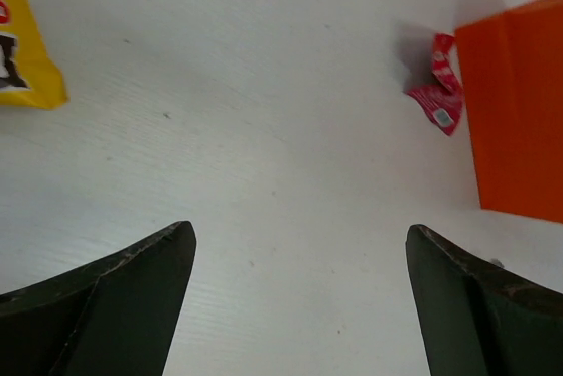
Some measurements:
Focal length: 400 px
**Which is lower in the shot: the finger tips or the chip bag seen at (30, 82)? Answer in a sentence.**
In the shot, the finger tips appear lower than the chip bag seen at (30, 82).

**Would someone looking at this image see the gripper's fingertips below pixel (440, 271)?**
No.

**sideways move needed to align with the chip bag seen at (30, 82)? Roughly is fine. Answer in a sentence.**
Taken left-right from the claw, the chip bag seen at (30, 82) is located 5 inches to the left.

